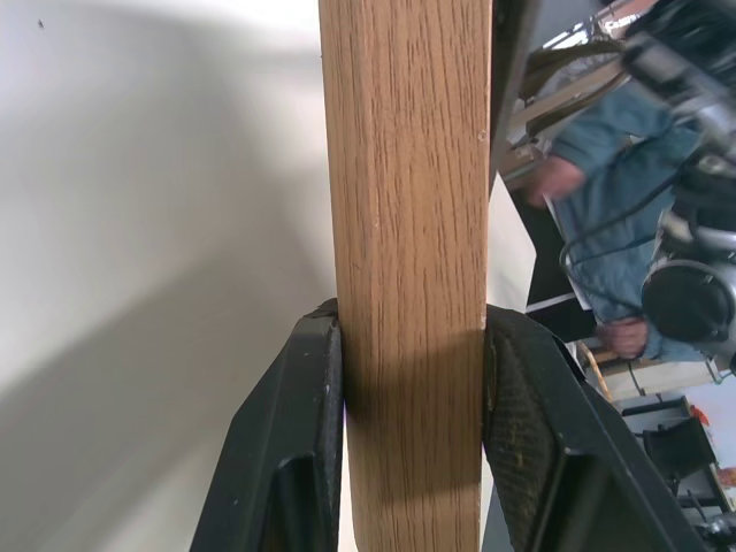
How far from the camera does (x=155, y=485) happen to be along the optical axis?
0.406ft

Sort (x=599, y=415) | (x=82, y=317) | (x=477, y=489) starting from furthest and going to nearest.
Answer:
(x=82, y=317)
(x=477, y=489)
(x=599, y=415)

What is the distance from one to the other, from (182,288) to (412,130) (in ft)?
0.36

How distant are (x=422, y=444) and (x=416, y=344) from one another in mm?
19

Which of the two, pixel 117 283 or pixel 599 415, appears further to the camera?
pixel 117 283

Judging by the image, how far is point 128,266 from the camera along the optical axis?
13.9cm

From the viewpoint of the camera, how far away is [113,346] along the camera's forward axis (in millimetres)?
127

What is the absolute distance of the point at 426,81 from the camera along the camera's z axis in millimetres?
73

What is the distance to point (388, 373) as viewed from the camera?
0.08 metres

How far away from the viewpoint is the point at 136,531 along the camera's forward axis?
11.7 cm

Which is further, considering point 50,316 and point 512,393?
point 50,316

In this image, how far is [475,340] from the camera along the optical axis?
0.08m

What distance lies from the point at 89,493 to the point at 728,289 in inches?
13.09

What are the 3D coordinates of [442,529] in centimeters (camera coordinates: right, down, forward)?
(1.4, 4.9, 8.7)

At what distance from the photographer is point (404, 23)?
0.237 ft

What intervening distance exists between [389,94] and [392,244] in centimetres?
2.4

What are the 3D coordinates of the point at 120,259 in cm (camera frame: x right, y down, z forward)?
(-7.6, -0.6, 13.8)

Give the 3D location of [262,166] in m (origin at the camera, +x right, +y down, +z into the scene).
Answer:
(-0.048, -0.051, 0.206)

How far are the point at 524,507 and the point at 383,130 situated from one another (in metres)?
0.06

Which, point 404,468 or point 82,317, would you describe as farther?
point 82,317

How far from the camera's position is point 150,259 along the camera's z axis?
5.75 inches

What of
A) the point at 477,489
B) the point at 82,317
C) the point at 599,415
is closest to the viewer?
the point at 599,415

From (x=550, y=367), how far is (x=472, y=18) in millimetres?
56
